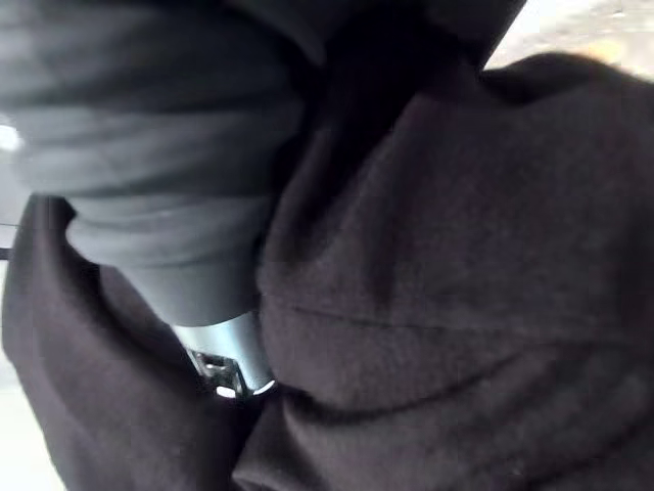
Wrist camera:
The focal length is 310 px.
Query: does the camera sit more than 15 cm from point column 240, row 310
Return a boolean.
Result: false
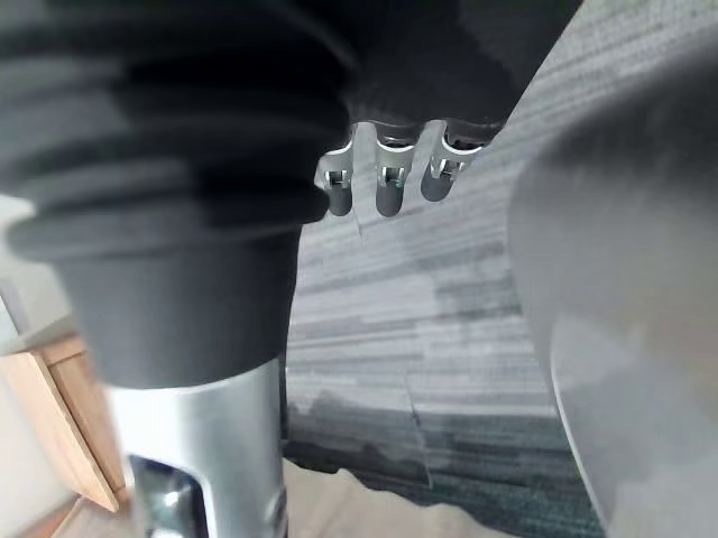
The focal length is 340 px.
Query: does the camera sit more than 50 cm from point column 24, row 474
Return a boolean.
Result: true
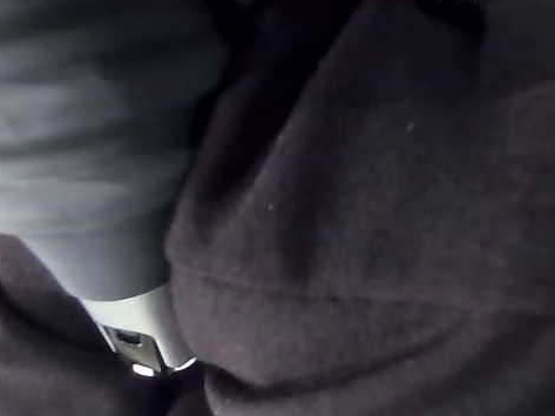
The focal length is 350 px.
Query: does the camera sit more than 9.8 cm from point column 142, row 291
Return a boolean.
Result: false
